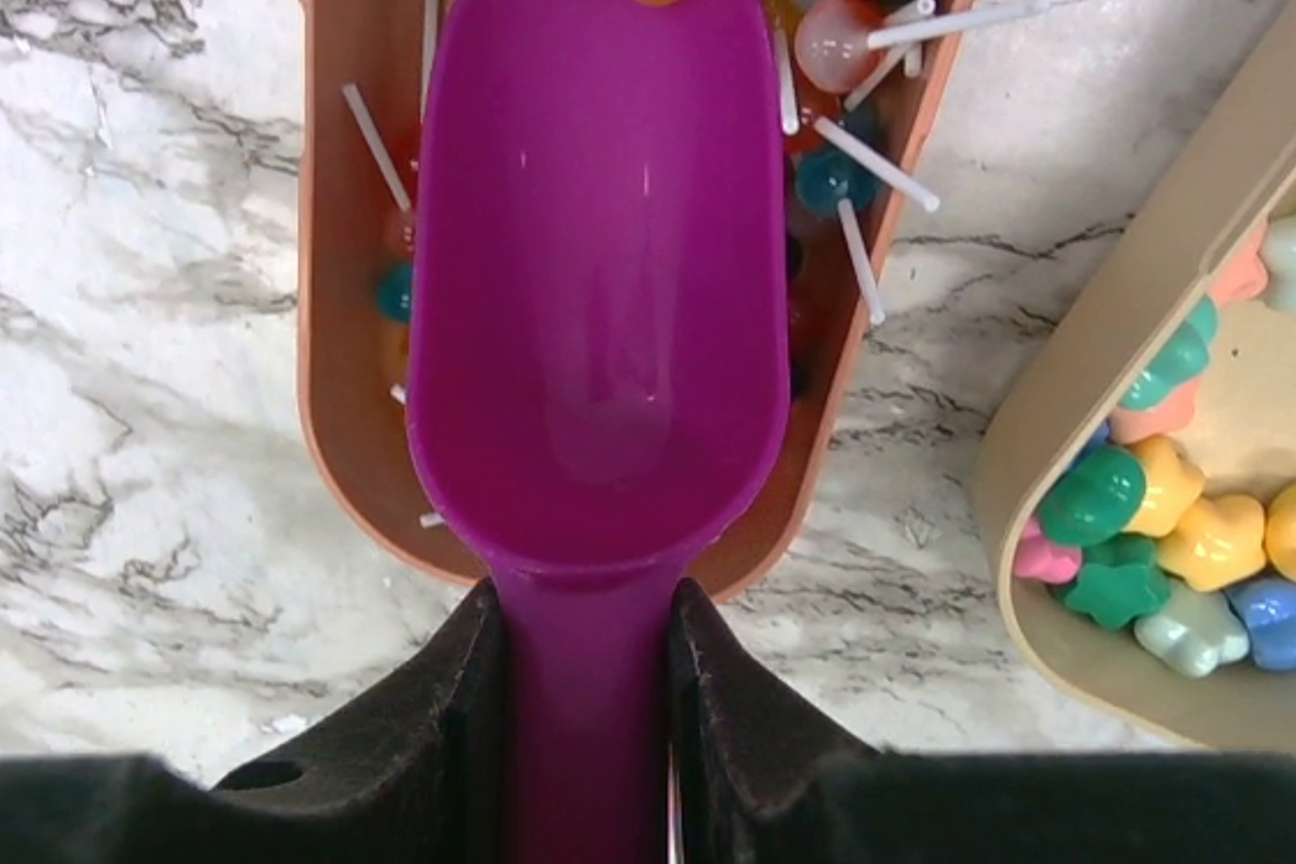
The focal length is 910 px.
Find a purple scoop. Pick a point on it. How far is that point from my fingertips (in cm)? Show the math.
Where the fingertips would meet: at (602, 601), depth ≈ 14.9 cm
Purple scoop: at (597, 407), depth ≈ 14.3 cm
Forward = object depth − fingertip depth = 14.3 − 14.9 = -0.6 cm
Right of the fingertips ≈ -0.1 cm
Down from the fingertips ≈ -3.1 cm
Total distance = √(forward² + right² + down²) = √((-0.6)² + (-0.1)² + (-3.1)²) = 3.2 cm
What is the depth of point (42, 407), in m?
0.242
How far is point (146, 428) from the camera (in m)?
0.240
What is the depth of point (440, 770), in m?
0.079
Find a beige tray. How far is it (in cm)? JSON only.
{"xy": [1285, 393], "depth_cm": 18.6}
